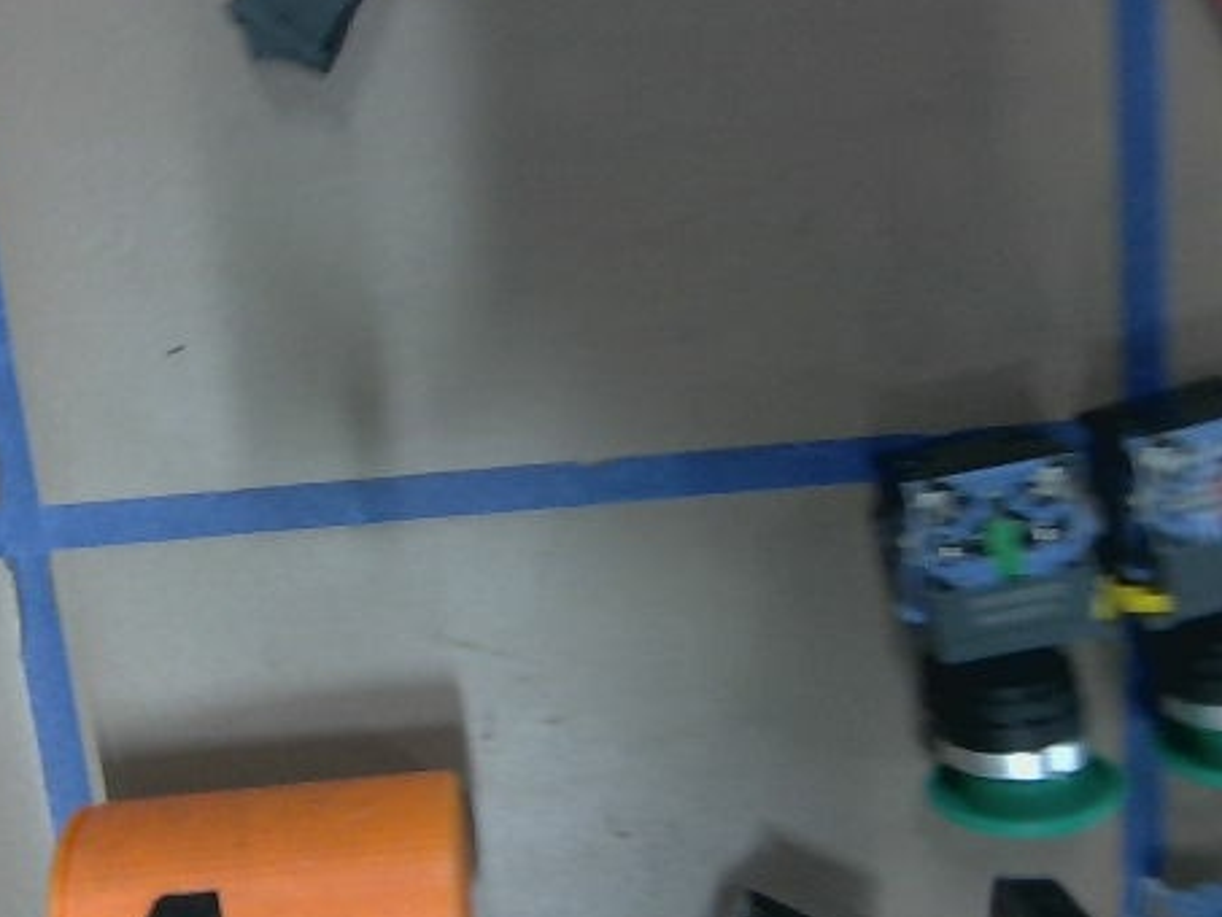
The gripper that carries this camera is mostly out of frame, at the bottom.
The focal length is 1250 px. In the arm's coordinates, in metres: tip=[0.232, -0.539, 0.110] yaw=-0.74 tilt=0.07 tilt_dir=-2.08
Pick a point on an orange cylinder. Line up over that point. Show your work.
Orange cylinder: at (343, 877)
Going straight down, the gripper lands at: (549, 631)
Offset right in the image ≈ -0.042 m
Offset up in the image ≈ -0.037 m
Image right, in the arm's axes = (cos(yaw), sin(yaw)) = (cos(-0.74), sin(-0.74)) = (0.738, -0.674)
Image up, in the arm's axes = (-sin(yaw), cos(yaw)) = (0.674, 0.738)
Move = offset right * image right + offset up * image up = -0.042 * (0.738, -0.674) + (-0.037) * (0.674, 0.738) = (-0.056, 0.001) m
New position = tip + move = (0.232, -0.539) + (-0.056, 0.001) = (0.176, -0.538) m
Distance to move = sqrt((-0.056)^2 + 0.001^2) = 0.056 m
Already lined up (within 0.02 m)? 0.056 >= 0.02, so no
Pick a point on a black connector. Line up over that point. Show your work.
Black connector: at (295, 4)
Going straight down, the gripper lands at: (549, 631)
Offset right in the image ≈ -0.047 m
Offset up in the image ≈ 0.130 m
Image right, in the arm's axes = (cos(yaw), sin(yaw)) = (cos(-0.74), sin(-0.74)) = (0.738, -0.674)
Image up, in the arm's axes = (-sin(yaw), cos(yaw)) = (0.674, 0.738)
Move = offset right * image right + offset up * image up = -0.047 * (0.738, -0.674) + 0.130 * (0.674, 0.738) = (0.053, 0.128) m
New position = tip + move = (0.232, -0.539) + (0.053, 0.128) = (0.285, -0.411) m
Distance to move = sqrt(0.053^2 + 0.128^2) = 0.139 m
Already lined up (within 0.02 m)? 0.139 >= 0.02, so no
